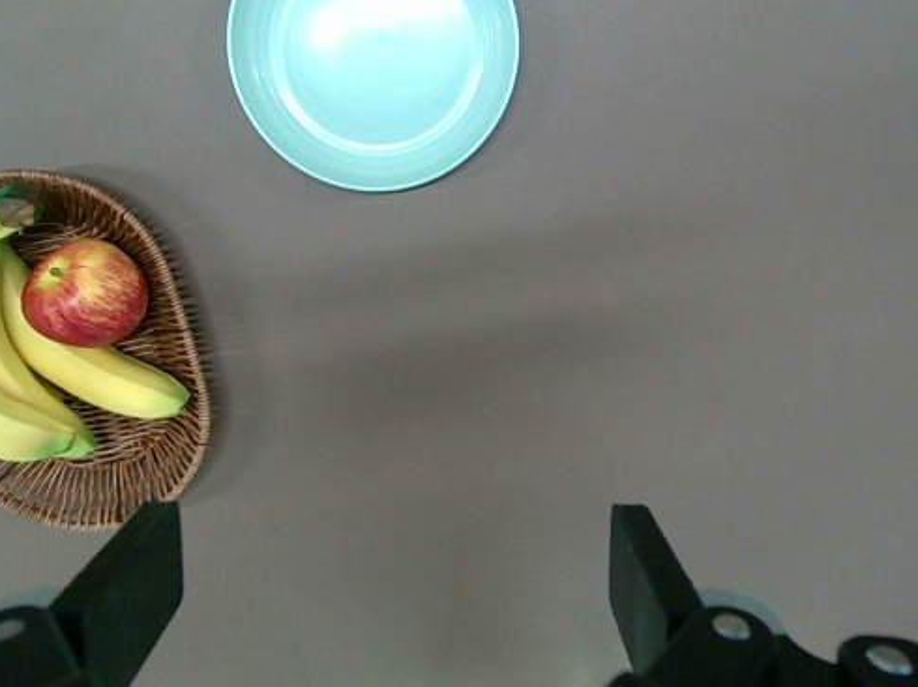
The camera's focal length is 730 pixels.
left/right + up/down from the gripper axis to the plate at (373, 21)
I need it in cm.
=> 3.9 cm to the left, 18.8 cm up
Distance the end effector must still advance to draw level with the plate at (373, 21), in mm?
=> about 358 mm
